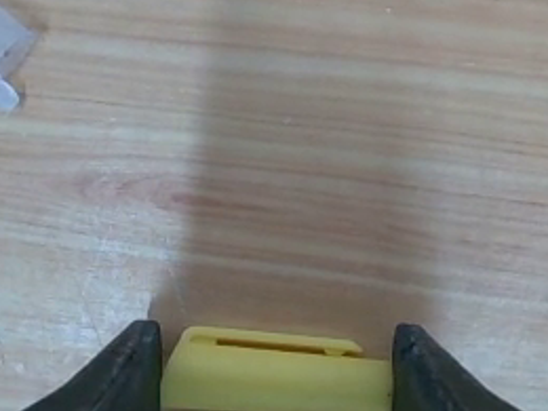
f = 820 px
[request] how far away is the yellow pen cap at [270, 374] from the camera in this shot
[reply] 14.4 centimeters.
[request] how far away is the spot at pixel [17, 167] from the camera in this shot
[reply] 15.0 centimeters.
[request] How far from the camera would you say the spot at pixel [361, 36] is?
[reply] 14.5 centimeters.
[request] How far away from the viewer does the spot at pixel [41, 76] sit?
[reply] 14.8 centimeters.
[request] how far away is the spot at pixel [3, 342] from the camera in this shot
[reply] 15.4 centimeters.
